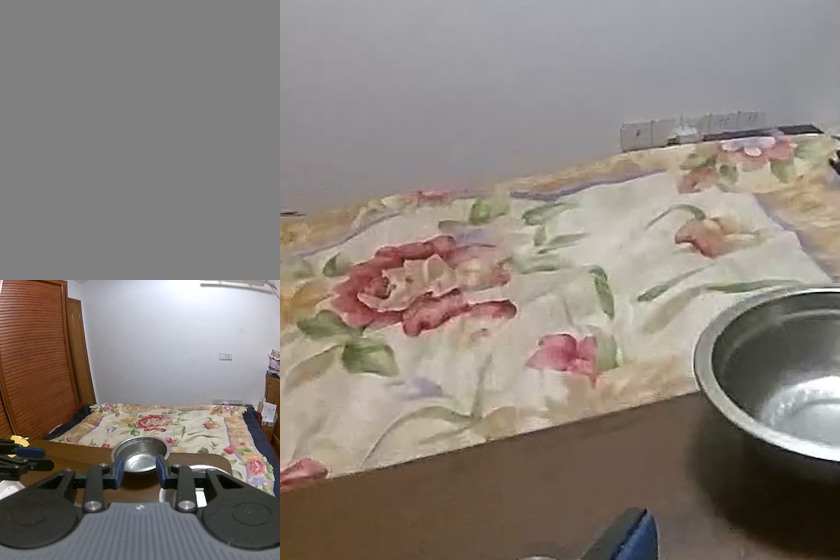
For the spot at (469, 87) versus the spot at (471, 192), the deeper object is the spot at (469, 87).
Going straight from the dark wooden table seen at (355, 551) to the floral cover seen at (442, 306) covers 0.762 meters.
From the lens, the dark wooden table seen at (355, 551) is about 0.322 meters away.
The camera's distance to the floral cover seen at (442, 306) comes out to 1.076 meters.
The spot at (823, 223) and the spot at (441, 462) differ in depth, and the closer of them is the spot at (441, 462).
